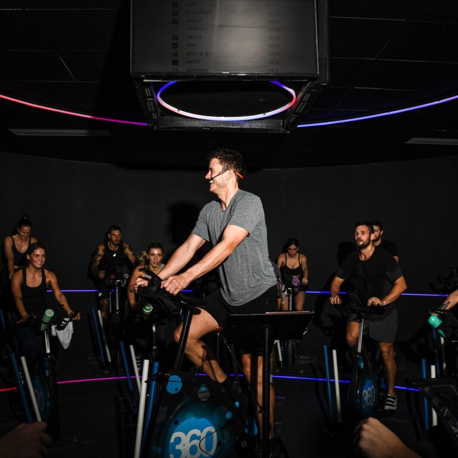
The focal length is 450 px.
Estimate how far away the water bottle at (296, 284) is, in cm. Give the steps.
Edges: (294, 275), (296, 293)
Physical size ~ 24.0 cm
Apparent size = sqrt((296 - 294)**2 + (293 - 275)**2) = 18 px
Distance from the camera = focal length * physical size / apparent size = 450 * 24.0 / 18 = 600.0 cm
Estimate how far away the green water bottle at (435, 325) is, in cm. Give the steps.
Edges: (427, 318), (445, 336)
Physical size ~ 15.7 cm
Apparent size = sqrt((445 - 427)**2 + (336 - 318)**2) = 25 px
Distance from the camera = focal length * physical size / apparent size = 450 * 15.7 / 25 = 282.6 cm
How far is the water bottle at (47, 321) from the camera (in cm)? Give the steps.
Edges: (51, 309), (41, 331)
Physical size ~ 19.0 cm
Apparent size = sqrt((51 - 41)**2 + (331 - 309)**2) = 24 px
Distance from the camera = focal length * physical size / apparent size = 450 * 19.0 / 24 = 356.2 cm
